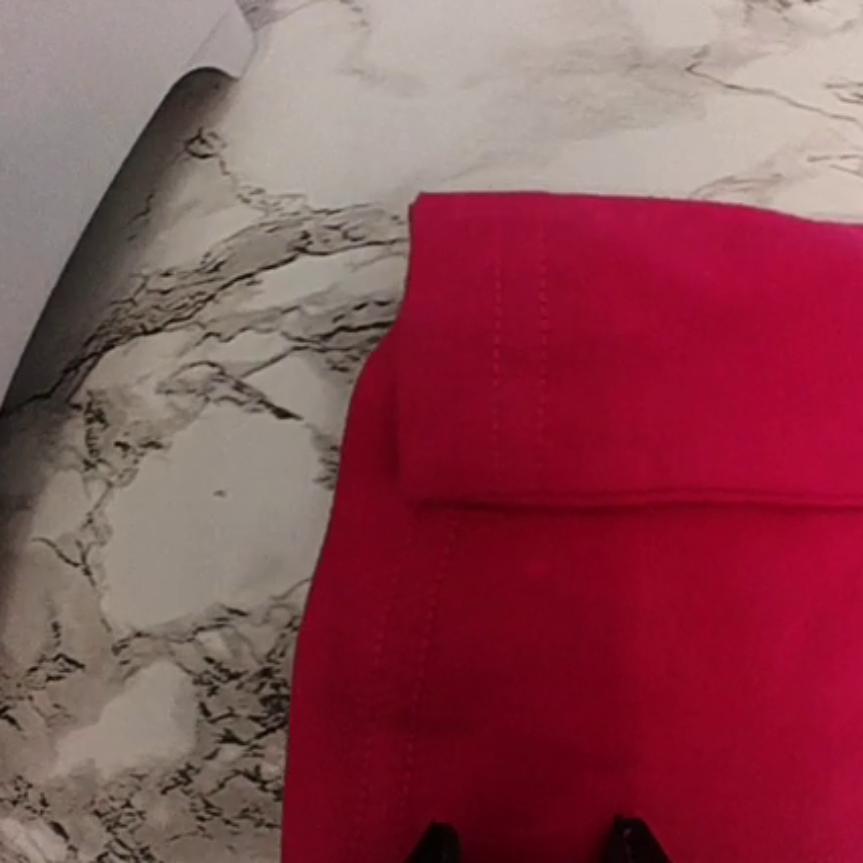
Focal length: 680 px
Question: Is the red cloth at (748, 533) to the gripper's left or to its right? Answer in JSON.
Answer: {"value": "right"}

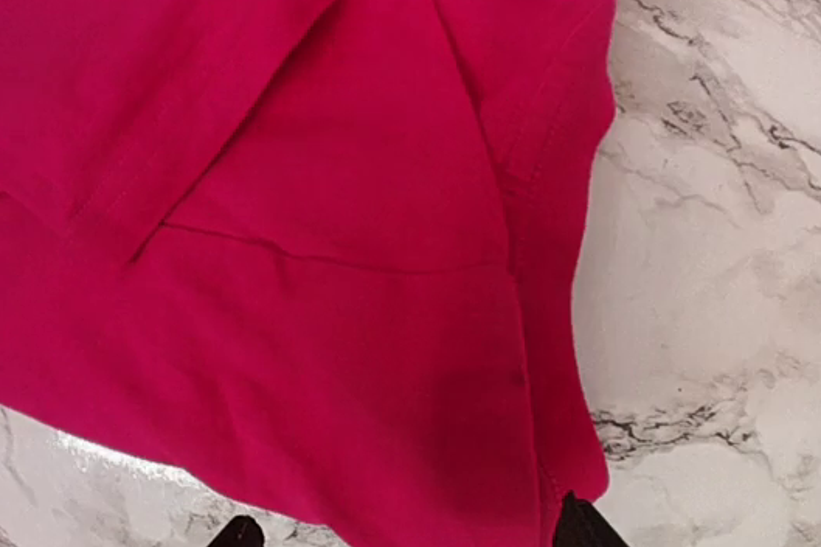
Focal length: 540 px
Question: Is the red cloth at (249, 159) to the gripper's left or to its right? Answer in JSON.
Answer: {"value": "left"}

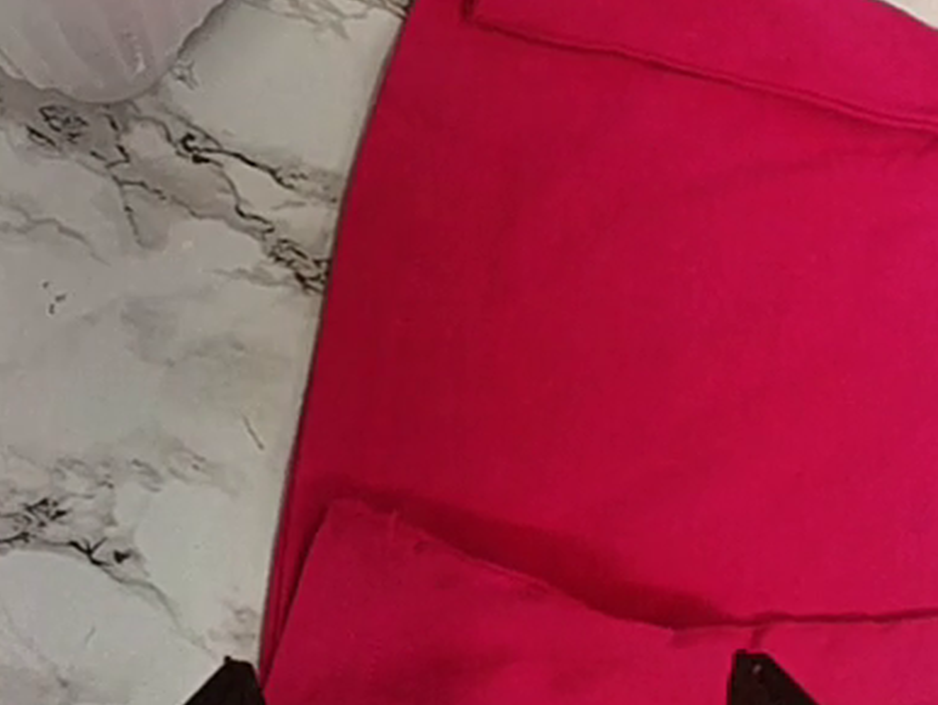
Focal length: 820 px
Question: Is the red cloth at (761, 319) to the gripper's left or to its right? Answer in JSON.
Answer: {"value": "right"}

